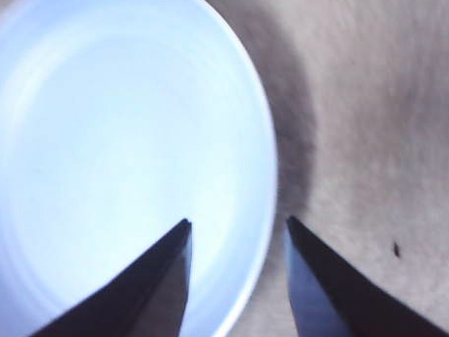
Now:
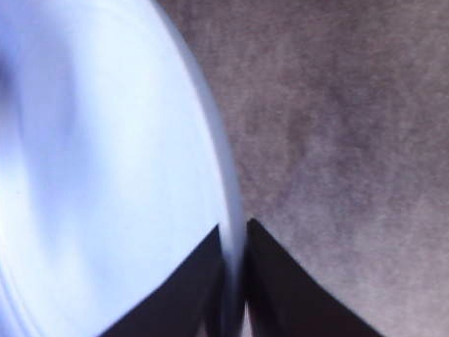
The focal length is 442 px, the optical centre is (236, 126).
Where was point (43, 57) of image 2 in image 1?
out of view
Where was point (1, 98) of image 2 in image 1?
out of view
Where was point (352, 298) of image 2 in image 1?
hidden
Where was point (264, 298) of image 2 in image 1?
on the gripper
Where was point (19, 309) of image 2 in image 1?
out of view
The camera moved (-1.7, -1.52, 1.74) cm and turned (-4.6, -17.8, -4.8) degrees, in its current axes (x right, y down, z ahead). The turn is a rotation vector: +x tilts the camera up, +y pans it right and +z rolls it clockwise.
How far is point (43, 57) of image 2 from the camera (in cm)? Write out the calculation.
Same point in image 1: out of view, so can't triangulate
Depth ≈ 18.1 cm
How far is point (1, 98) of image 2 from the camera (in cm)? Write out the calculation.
Same point in image 1: out of view, so can't triangulate
Depth ≈ 20.6 cm
